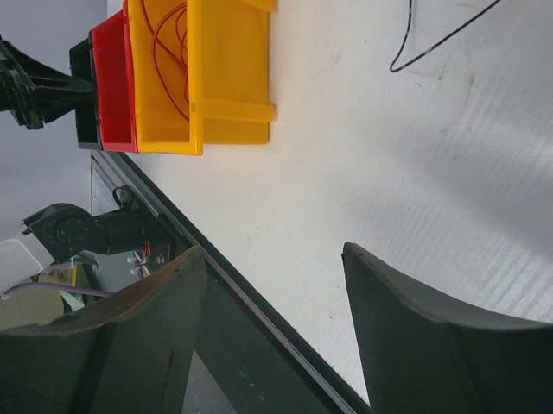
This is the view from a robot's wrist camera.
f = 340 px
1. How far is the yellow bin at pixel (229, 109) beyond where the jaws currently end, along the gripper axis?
5.6 inches
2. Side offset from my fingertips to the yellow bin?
Left 1.4 inches
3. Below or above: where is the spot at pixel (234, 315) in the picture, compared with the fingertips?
Below
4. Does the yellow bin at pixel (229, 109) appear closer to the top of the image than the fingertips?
Yes
